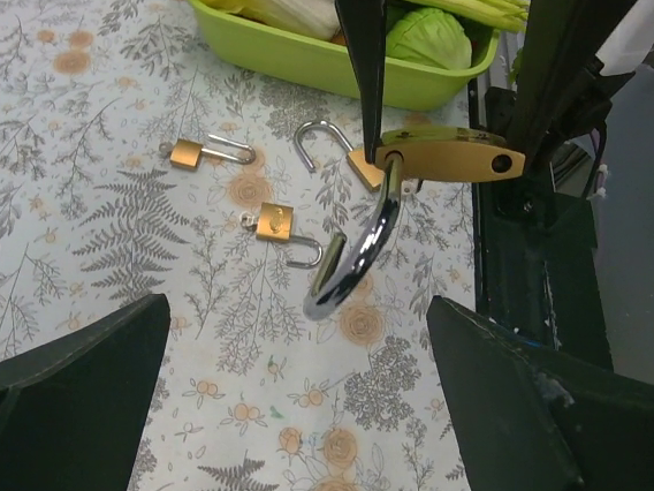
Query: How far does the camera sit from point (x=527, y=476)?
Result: 8.6 centimetres
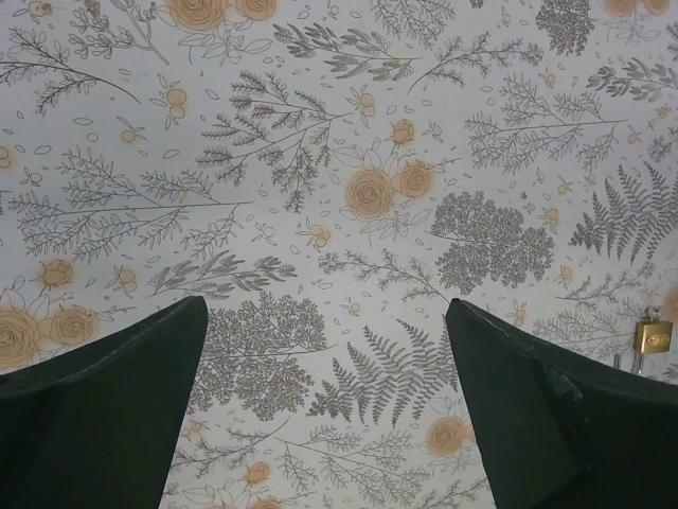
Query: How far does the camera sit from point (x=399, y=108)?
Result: 32.7 centimetres
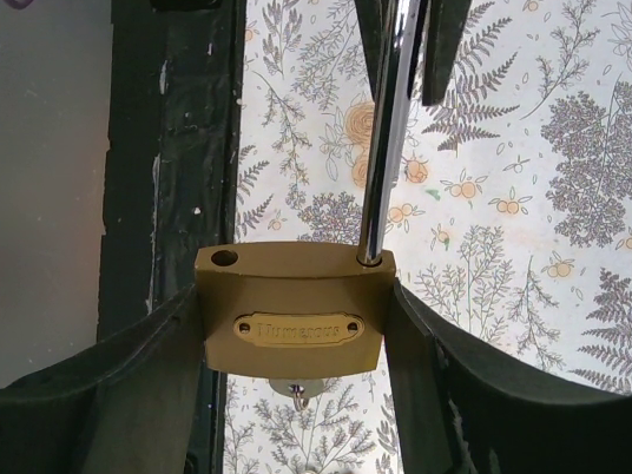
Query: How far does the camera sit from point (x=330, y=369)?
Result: 15.0 centimetres
